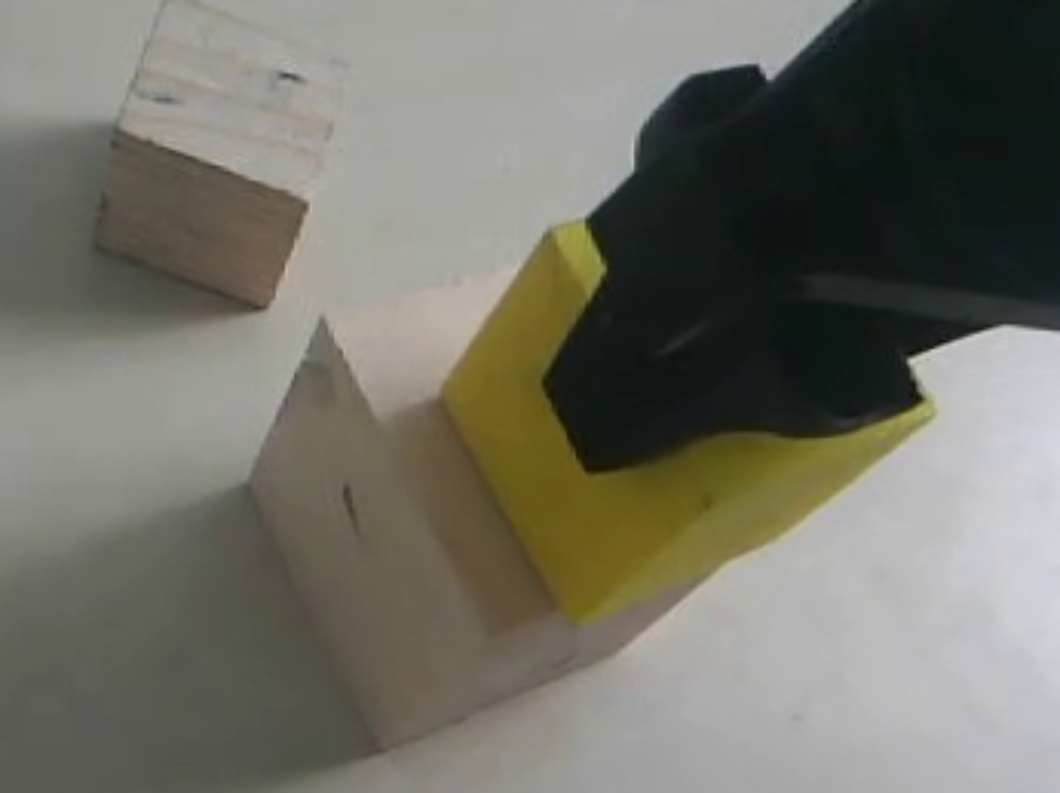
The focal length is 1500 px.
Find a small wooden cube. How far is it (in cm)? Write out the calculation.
Pixel: (234, 105)
Edges: (173, 272), (262, 28)
Size in the image = √((262 − 173)² + (272 − 28)²) = 260 px
Real size ≈ 6.6 cm
Depth = focal length × real size / size in the image = 1500 × 6.6 / 260 = 38.1 cm
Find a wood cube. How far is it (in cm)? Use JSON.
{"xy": [430, 604], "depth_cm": 31.8}
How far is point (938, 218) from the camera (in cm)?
19.9
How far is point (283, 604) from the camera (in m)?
0.379
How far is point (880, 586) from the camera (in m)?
0.444
